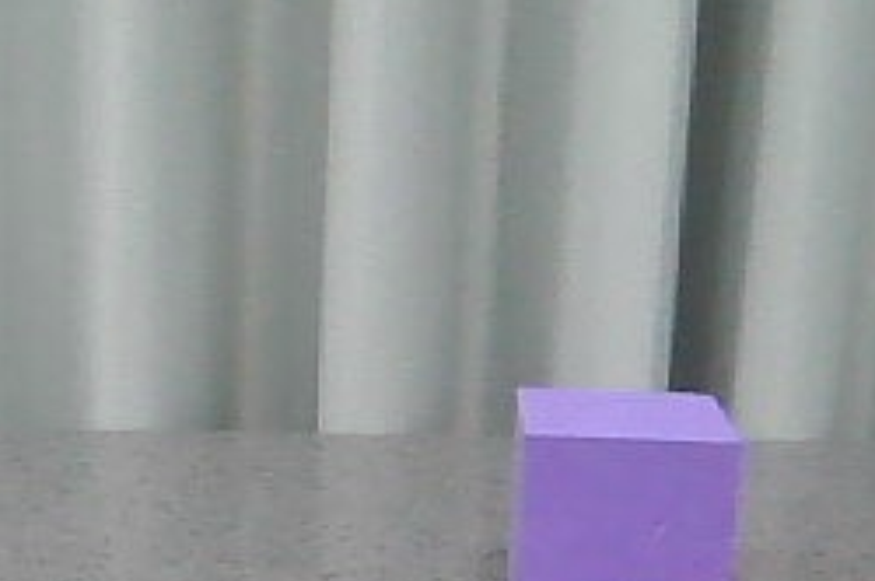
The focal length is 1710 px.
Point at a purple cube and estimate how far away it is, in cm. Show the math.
Pixel: (628, 477)
Endpoints: (511, 508), (735, 518)
Size in the image = sqrt((735 - 511)^2 + (518 - 508)^2) = 224 px
Actual size ≈ 6.2 cm
Distance = focal length * actual size / size in the image = 1710 * 6.2 / 224 = 47.3 cm
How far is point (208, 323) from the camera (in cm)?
73.1
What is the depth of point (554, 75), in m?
0.703
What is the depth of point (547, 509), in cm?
48.2
